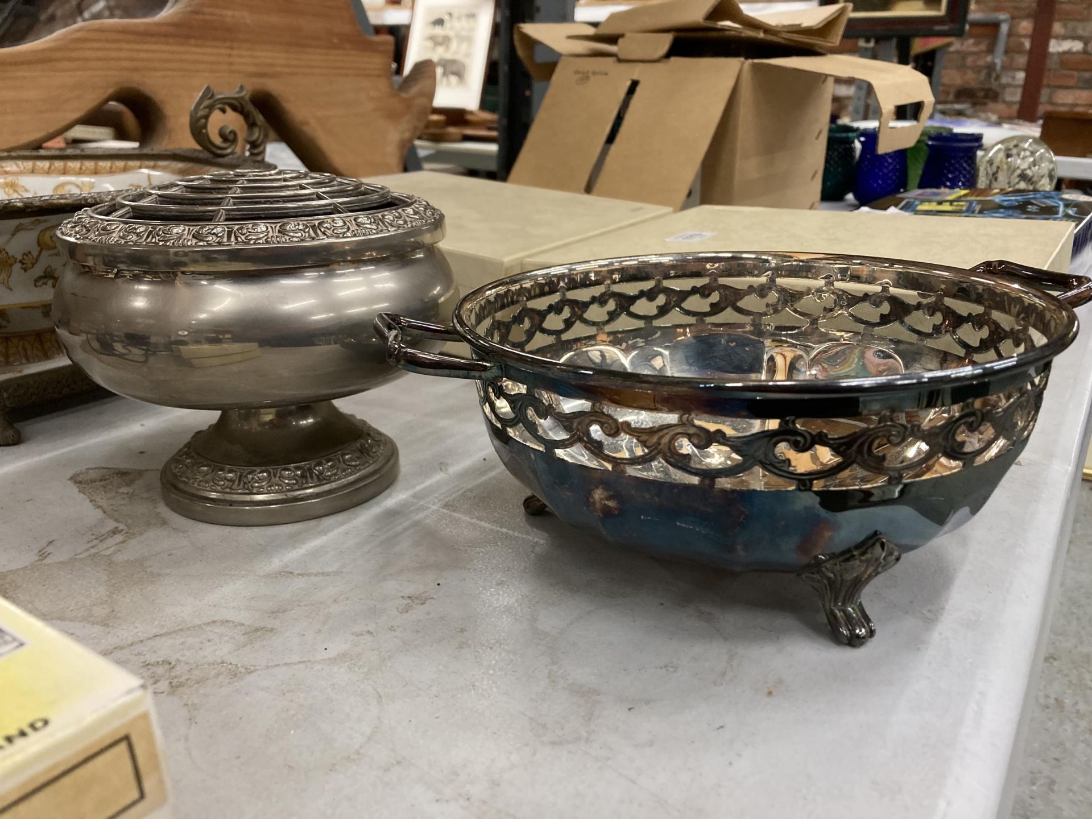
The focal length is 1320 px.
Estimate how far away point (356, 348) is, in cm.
48.7
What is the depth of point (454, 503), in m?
0.527
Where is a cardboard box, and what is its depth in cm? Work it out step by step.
Pixel: (830, 236)
Edges: (529, 258), (1070, 240)
Size in the image = sqrt((1070 - 529)^2 + (258 - 240)^2) = 541 px
Real size ≈ 27.1 cm
Distance from the camera = focal length * real size / size in the image = 1320 * 27.1 / 541 = 66.1 cm
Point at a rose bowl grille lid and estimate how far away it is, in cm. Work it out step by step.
Pixel: (249, 224)
Edges: (56, 234), (442, 214)
Size in the image = sqrt((442 - 56)^2 + (234 - 214)^2) = 387 px
Real size ≈ 14.0 cm
Distance from the camera = focal length * real size / size in the image = 1320 * 14.0 / 387 = 47.8 cm
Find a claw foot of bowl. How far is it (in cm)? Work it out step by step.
Pixel: (849, 586)
Edges: (834, 638), (876, 532)
Size in the image = sqrt((876 - 834)^2 + (638 - 532)^2) = 114 px
Real size ≈ 3.7 cm
Distance from the camera = focal length * real size / size in the image = 1320 * 3.7 / 114 = 42.8 cm
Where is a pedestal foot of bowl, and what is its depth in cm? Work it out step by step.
Pixel: (277, 466)
Edges: (162, 482), (396, 451)
Size in the image = sqrt((396 - 162)^2 + (482 - 451)^2) = 236 px
Real size ≈ 9.3 cm
Distance from the camera = focal length * real size / size in the image = 1320 * 9.3 / 236 = 52.0 cm
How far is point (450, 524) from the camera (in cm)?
51.2
